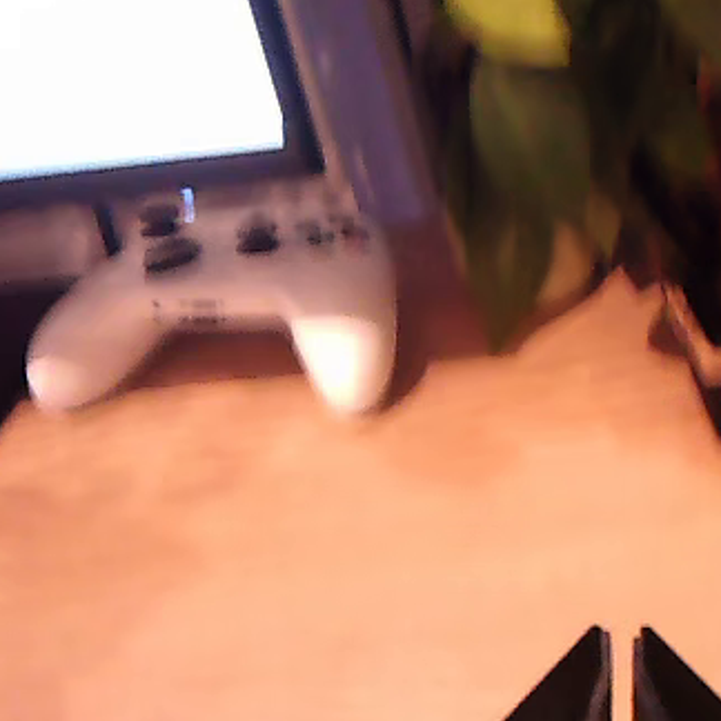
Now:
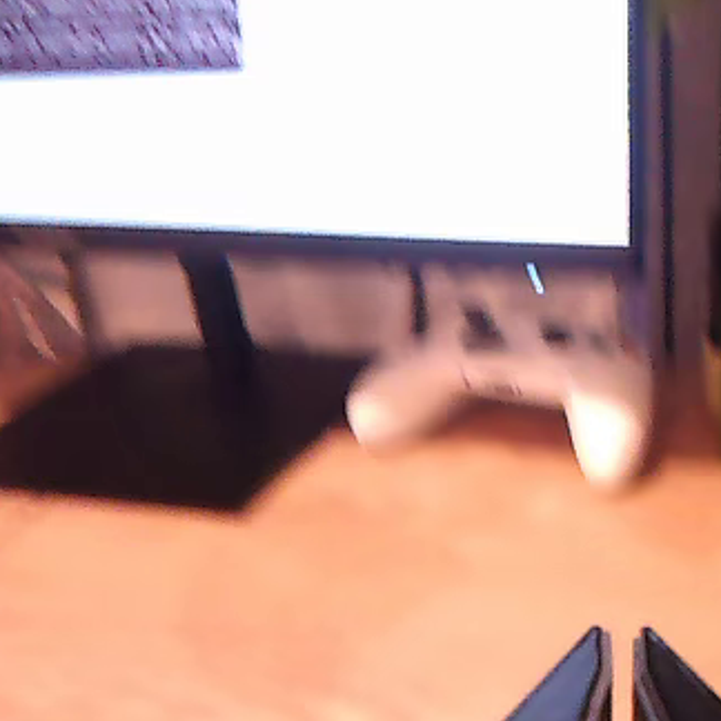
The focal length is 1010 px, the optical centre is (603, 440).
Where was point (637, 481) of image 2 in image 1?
[389, 399]
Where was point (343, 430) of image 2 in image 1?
[24, 400]
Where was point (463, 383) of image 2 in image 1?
[156, 322]
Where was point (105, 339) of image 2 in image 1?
out of view
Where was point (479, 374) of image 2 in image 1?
[174, 306]
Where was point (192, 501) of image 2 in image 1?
out of view
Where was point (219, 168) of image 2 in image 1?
out of view
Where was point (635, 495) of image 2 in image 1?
[390, 414]
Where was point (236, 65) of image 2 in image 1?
out of view
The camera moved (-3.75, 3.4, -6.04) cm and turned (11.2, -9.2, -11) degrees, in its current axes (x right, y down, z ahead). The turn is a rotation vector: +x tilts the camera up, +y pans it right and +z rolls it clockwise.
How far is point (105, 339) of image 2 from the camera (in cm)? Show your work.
Same point in image 1: out of view, so can't triangulate
Estimated depth ≈ 65.0 cm
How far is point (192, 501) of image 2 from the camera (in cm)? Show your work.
Same point in image 1: out of view, so can't triangulate
Estimated depth ≈ 46.6 cm
